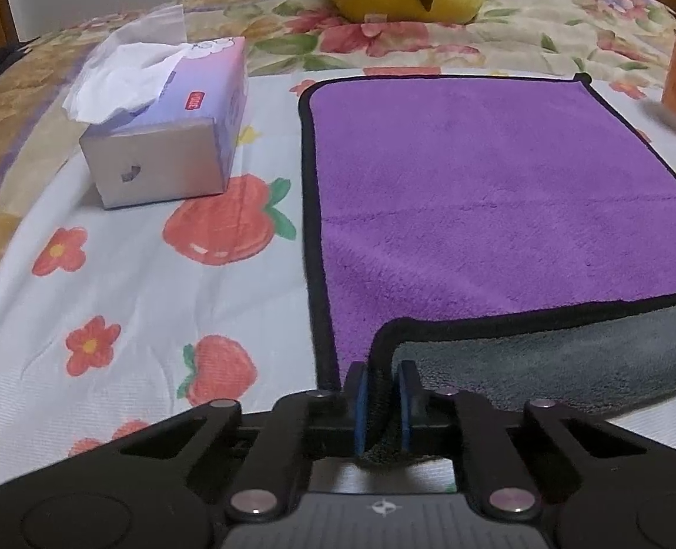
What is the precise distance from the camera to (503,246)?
225 millimetres

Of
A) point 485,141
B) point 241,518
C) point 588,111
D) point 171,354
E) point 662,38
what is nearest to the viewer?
point 241,518

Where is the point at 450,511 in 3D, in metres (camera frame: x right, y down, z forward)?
(0.016, 0.035, 0.057)

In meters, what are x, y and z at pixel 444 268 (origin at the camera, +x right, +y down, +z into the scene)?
(0.053, -0.003, 0.214)

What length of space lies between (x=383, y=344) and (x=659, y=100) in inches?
19.05

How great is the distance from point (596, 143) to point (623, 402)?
0.238 meters

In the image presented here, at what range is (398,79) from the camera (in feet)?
1.209

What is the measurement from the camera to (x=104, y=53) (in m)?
0.253

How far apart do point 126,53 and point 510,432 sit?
330 millimetres

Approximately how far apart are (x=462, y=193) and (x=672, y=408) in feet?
0.566

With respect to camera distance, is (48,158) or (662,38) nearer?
(48,158)

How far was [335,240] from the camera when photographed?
229 mm

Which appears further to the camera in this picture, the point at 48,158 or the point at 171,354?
the point at 48,158

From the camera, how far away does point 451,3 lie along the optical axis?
515 mm

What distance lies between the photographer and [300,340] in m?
0.195

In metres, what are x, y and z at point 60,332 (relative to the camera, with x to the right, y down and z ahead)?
(-0.149, 0.031, 0.199)

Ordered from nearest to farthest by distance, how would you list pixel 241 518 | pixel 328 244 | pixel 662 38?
pixel 241 518 → pixel 328 244 → pixel 662 38

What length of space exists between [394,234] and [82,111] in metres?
0.201

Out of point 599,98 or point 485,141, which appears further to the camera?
point 599,98

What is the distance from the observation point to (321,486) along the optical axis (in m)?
0.150

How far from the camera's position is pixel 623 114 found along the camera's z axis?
1.144 feet

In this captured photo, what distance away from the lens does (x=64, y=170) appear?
0.966 ft

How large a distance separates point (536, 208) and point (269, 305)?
0.167 meters
